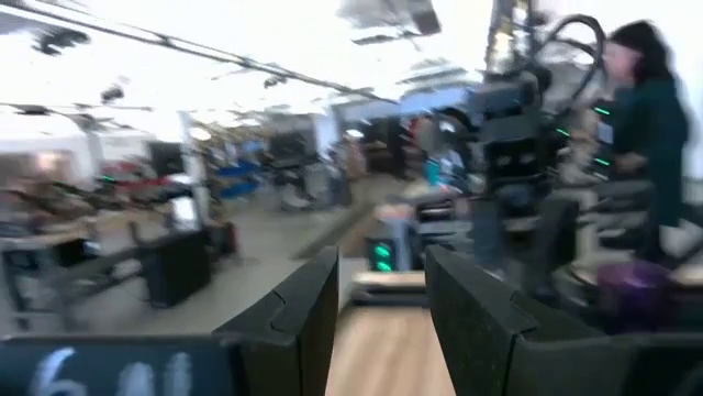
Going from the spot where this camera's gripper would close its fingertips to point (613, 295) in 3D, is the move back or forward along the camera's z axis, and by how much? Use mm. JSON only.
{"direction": "forward", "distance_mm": 381}

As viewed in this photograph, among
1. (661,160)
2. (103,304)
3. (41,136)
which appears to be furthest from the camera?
(41,136)

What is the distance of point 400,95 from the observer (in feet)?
17.32

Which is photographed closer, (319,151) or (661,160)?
(661,160)

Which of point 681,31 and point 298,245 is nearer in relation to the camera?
point 681,31

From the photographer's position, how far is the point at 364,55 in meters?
5.20

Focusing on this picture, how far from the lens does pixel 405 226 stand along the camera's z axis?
1.70 m

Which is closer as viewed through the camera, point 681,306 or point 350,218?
point 681,306

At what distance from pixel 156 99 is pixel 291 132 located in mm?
1849

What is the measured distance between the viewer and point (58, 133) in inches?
162.78

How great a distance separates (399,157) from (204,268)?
10.389 feet

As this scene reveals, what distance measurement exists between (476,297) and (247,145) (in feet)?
18.34

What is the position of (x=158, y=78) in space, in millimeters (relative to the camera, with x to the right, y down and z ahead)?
(-2555, -1600, 4623)

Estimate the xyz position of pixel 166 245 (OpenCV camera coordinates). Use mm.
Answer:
(-1662, 397, 3139)

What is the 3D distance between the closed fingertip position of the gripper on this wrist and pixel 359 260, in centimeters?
348.0

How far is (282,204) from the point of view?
5.71 m

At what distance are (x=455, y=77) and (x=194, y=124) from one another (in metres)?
3.76

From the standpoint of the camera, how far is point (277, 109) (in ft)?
17.61

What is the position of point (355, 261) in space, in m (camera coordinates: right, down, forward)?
(0.015, 0.599, 3.555)

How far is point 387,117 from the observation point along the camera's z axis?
5334 millimetres

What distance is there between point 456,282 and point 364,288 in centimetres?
73.1

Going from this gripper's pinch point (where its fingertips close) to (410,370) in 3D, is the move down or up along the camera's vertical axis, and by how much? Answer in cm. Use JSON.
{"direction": "down", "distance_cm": 23.2}

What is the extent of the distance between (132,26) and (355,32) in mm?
2703

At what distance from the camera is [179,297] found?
3.19 metres

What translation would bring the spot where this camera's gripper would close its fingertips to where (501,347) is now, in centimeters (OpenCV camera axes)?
(1.6, 0.7, -4.7)

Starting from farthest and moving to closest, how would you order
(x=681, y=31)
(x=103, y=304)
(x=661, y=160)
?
(x=103, y=304) > (x=681, y=31) > (x=661, y=160)

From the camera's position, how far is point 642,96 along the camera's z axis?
1.41 m
